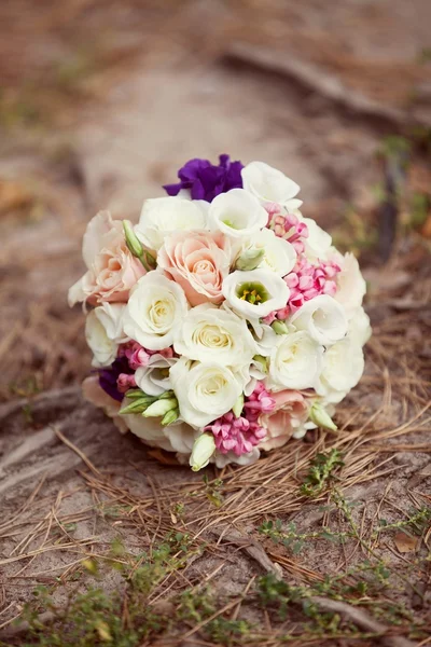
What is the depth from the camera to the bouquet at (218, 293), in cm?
91.3
